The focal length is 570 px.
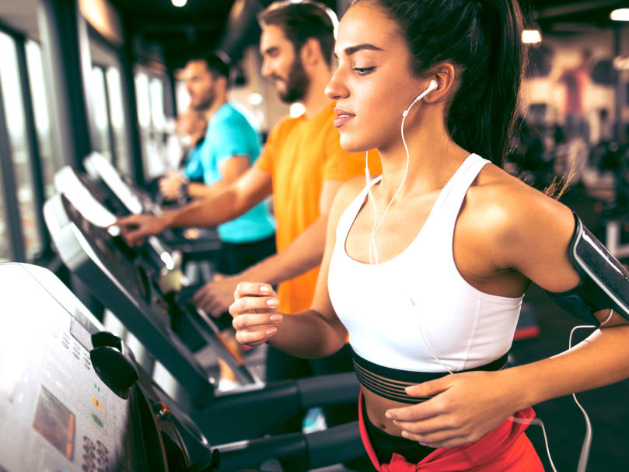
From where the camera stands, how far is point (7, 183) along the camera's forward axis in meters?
4.31

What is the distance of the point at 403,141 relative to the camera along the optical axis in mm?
910

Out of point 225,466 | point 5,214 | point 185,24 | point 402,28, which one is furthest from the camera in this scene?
point 185,24

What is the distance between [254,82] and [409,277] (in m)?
15.2

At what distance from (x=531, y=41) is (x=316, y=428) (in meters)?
2.10

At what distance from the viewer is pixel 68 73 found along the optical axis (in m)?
4.59

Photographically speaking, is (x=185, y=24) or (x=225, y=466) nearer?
(x=225, y=466)

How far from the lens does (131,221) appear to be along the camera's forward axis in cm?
176

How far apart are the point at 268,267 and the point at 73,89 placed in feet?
12.5

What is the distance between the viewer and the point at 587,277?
0.74 m

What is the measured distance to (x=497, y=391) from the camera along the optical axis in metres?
0.70

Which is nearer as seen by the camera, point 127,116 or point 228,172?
point 228,172

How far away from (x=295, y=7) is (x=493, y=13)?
1.21 meters

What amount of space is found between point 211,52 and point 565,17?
7.87 metres

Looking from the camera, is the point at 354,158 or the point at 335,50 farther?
the point at 354,158

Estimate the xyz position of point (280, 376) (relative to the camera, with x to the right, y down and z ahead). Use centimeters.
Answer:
(-12, 51, 205)

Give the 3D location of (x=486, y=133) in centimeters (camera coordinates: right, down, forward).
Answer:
(29, -17, 95)

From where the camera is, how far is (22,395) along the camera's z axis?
545mm

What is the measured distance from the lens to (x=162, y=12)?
10.8m

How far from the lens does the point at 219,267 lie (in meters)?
3.49

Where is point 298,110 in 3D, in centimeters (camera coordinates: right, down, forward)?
(-7, -54, 246)

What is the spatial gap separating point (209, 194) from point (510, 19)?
232 cm

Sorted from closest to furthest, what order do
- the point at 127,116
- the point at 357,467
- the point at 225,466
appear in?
the point at 225,466
the point at 357,467
the point at 127,116
